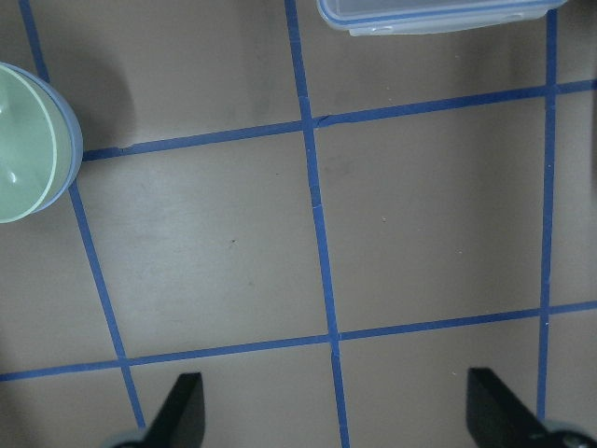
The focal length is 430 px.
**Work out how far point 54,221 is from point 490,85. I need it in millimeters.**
463 mm.

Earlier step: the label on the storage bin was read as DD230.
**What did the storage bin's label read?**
The storage bin's label read DD230.

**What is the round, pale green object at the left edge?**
A bowl or cup-like container

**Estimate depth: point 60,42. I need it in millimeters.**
409 mm.

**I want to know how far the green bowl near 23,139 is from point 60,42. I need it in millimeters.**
100 mm.

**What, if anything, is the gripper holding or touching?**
The gripper isn't holding or touching anything that can be seen.

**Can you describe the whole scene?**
A plain greyish-brown surface is marked with a grid of blue lines. A round, pale green container is partly in view at the left edge, and part of a translucent container with a bluish rim shows at the top. Two dark gripper fingers reach in from the bottom edge.

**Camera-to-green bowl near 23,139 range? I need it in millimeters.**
420 mm.

